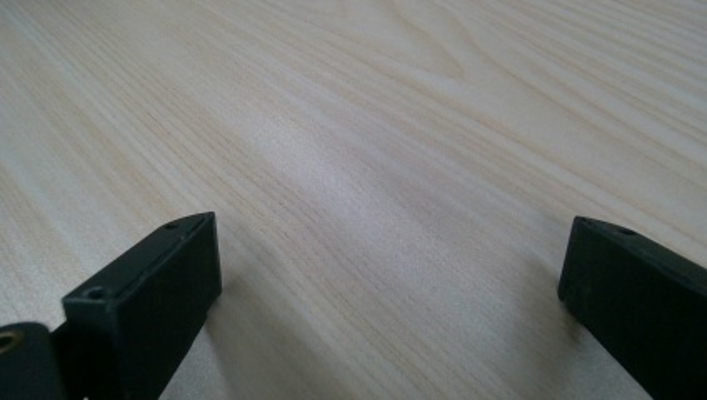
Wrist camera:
> Quick one: depth of the surface at x=145, y=360? A rough figure will do.
2 in
> Give me the range from the camera to the surface at x=99, y=89.
A) 5 in
B) 3 in
A
> Which is more close to camera, the surface at x=70, y=95 or the surface at x=37, y=314?
A) the surface at x=70, y=95
B) the surface at x=37, y=314
B
> Please determine whether the surface at x=367, y=30 is closer to the camera than the surface at x=25, y=175.
A) Yes
B) No
B
